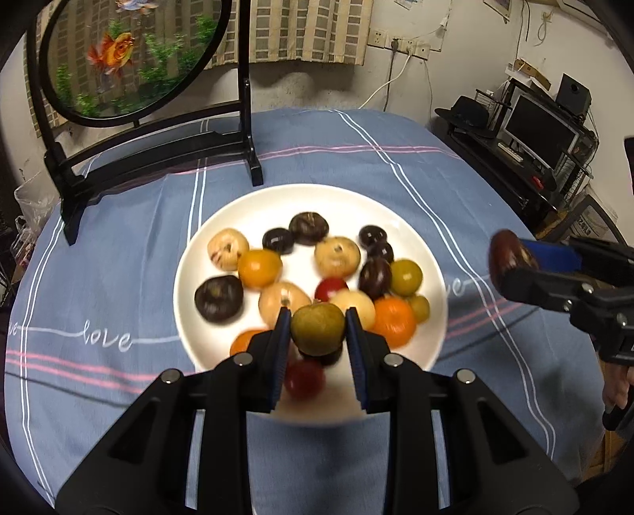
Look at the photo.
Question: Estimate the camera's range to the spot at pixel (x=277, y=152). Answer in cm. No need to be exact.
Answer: 39 centimetres

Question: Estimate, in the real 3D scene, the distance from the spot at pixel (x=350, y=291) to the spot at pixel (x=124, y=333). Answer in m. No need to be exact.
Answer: 0.23 metres

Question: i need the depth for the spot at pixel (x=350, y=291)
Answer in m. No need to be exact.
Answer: 0.18 metres

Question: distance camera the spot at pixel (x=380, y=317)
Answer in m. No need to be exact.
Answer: 0.19 metres

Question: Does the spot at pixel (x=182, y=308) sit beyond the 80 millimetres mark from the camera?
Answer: yes

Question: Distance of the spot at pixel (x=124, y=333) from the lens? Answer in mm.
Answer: 180 millimetres

